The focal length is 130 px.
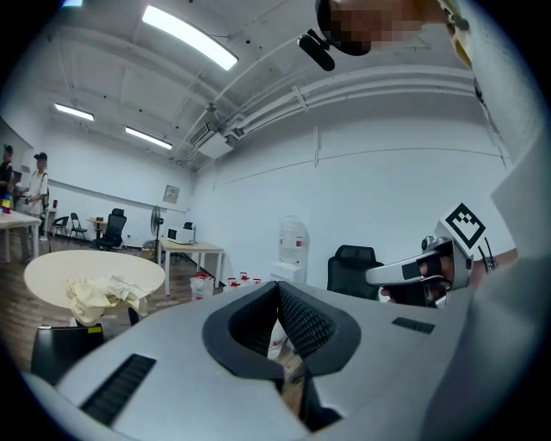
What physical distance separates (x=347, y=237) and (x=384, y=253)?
1.461 feet

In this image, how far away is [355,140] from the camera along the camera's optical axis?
1.467m

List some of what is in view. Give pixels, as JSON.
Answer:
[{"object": "clothes", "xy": [104, 295]}]

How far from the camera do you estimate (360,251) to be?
3.654 ft

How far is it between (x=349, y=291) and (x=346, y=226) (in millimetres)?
719

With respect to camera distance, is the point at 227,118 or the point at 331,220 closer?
the point at 331,220

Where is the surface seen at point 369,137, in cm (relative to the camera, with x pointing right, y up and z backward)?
(127.1, 110.2, -134.4)

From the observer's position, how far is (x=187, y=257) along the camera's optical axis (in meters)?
4.283

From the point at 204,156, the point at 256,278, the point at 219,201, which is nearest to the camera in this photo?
the point at 256,278

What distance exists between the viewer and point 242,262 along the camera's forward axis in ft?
7.691

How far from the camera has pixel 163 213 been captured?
4.149m

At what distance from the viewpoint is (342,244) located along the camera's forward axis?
1402 mm

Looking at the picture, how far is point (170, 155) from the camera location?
3913mm

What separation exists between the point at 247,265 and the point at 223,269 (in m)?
0.833

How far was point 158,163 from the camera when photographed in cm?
378.5

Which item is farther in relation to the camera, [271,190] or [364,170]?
[271,190]

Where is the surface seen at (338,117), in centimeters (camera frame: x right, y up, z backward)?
(102.8, 164.4, -165.5)

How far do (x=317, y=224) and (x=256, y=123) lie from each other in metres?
2.039
